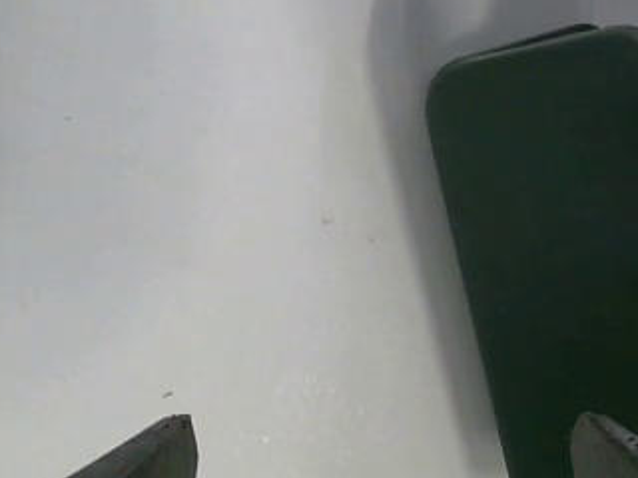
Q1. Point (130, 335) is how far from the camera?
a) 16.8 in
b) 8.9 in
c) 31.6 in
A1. b

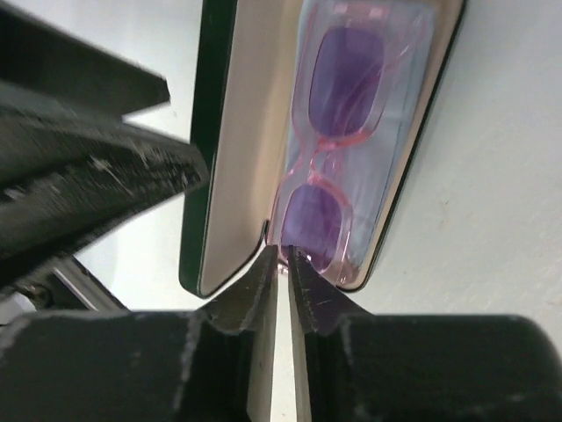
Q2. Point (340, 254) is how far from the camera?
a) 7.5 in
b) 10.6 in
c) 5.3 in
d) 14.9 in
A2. a

